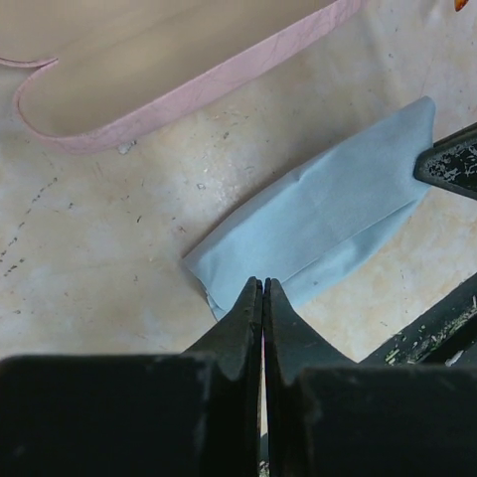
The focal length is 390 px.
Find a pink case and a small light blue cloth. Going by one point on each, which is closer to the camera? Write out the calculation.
Pink case: at (143, 116), depth: about 12.6 cm
Small light blue cloth: at (313, 226), depth: about 18.6 cm
Depths: 12.6 < 18.6
Closer to the camera: pink case
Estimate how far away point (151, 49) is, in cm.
16.9
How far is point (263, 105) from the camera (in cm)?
19.9
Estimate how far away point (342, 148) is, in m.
0.17
